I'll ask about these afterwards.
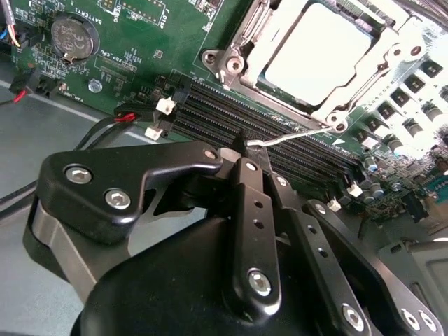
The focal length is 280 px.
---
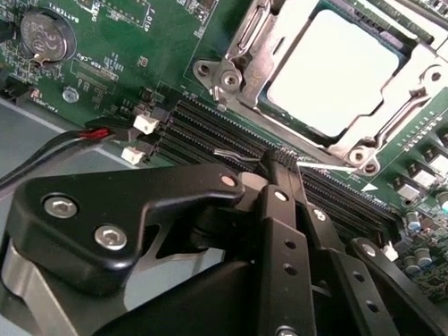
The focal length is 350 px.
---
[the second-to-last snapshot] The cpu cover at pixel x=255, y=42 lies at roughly 13.6 cm from the camera.
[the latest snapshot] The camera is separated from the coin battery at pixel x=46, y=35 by 15.0 cm.
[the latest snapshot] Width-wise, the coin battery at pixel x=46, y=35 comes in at 2.3 cm.
